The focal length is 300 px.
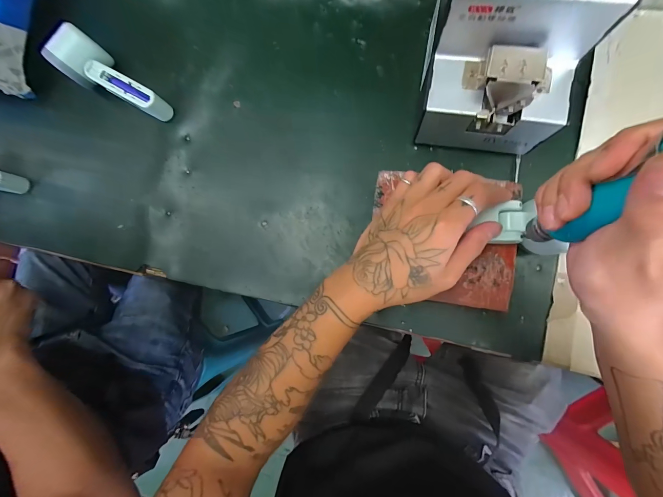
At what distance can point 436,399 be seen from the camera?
1.526 feet

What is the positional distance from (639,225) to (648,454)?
7.99 inches

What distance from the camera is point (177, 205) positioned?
1.277 ft

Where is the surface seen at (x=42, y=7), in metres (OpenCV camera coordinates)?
(-0.410, -0.342, 0.424)

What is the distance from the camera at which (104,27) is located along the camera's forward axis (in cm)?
41.6

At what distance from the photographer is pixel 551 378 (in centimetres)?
44.6

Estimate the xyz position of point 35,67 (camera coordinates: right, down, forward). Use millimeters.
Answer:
(-418, -256, 423)

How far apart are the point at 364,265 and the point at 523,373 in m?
0.361

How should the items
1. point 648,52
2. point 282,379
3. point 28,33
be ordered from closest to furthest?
1. point 282,379
2. point 648,52
3. point 28,33

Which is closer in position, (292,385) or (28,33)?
(292,385)

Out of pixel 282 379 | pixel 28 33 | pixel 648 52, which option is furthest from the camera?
pixel 28 33

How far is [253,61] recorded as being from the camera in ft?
1.286

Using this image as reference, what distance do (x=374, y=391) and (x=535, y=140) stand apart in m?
0.390

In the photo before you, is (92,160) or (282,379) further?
(92,160)

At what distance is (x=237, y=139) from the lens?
0.391 meters

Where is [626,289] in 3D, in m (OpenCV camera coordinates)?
(0.171, 0.024, 0.172)

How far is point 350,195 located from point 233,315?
3.146ft

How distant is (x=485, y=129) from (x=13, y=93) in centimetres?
62.3

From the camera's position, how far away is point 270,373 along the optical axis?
283 mm

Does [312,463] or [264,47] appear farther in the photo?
[264,47]

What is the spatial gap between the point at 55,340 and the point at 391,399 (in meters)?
0.622

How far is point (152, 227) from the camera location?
389 millimetres

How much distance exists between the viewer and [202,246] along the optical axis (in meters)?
0.376
